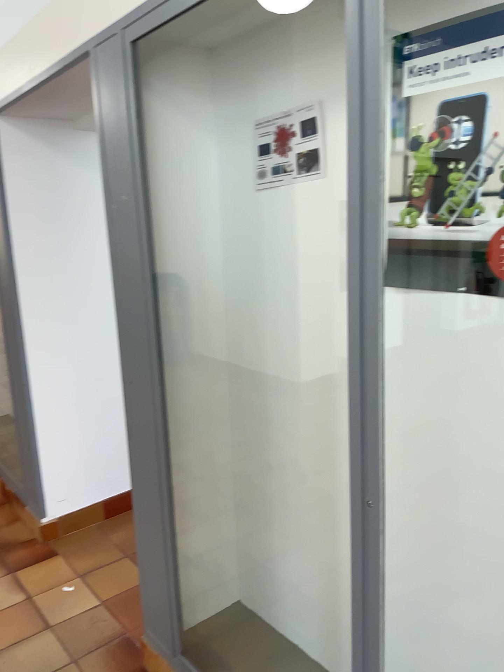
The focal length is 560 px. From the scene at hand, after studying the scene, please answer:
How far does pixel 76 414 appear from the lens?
10.0 ft

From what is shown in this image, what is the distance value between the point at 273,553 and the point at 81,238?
6.16ft

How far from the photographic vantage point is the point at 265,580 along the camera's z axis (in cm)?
208

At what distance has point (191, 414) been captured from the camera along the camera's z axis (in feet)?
6.68

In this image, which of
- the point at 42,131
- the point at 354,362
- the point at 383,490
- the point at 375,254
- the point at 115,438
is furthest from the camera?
the point at 115,438

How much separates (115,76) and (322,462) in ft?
4.19

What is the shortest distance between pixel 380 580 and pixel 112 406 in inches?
79.6

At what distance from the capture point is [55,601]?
8.14 feet

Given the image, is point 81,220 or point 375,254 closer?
point 375,254

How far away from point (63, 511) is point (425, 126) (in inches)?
107

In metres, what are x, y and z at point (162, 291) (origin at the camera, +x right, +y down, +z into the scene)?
(-0.30, -0.13, 1.90)

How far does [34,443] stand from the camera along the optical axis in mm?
2887

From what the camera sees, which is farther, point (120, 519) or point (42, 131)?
point (120, 519)

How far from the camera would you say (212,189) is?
1949 millimetres

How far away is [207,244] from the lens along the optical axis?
1989 mm

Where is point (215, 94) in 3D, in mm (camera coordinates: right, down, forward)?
(-119, -779, 1859)

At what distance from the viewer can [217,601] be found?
2215 mm

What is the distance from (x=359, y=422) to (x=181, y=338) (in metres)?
1.03

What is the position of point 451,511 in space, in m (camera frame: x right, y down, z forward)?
(0.50, 0.45, 1.38)

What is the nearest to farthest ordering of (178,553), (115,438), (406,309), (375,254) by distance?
(375,254) → (406,309) → (178,553) → (115,438)

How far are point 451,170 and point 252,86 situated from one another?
752 mm

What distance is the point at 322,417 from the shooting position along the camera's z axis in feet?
5.54

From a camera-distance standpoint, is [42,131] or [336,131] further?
[42,131]
